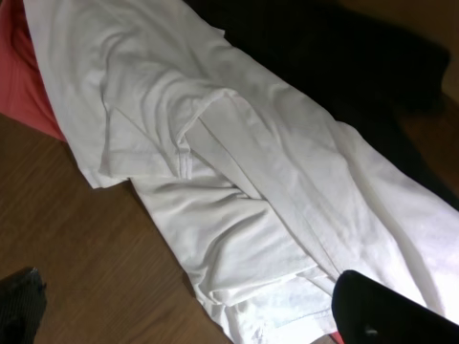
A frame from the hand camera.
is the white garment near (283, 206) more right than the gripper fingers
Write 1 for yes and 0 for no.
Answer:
1
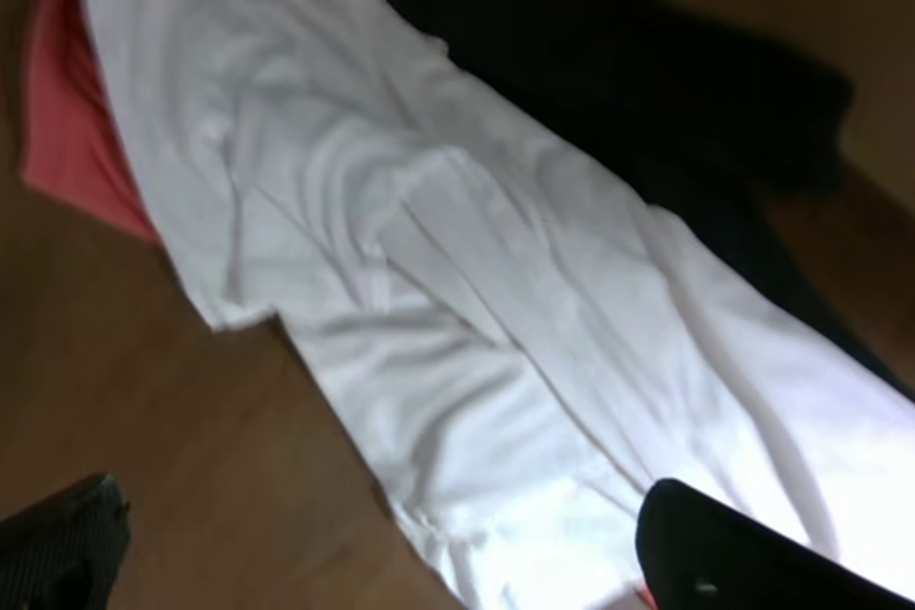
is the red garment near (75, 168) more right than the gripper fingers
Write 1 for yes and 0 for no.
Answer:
0
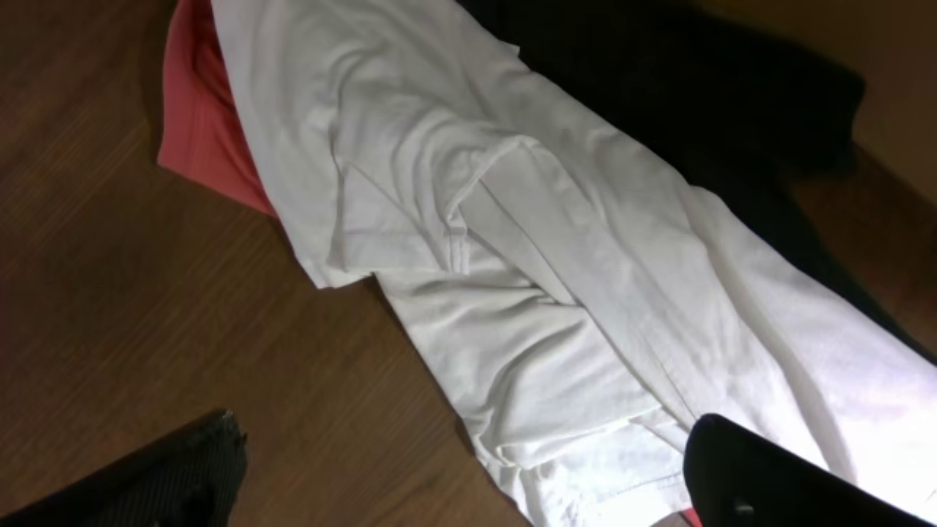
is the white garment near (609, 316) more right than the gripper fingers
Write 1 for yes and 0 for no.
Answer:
1
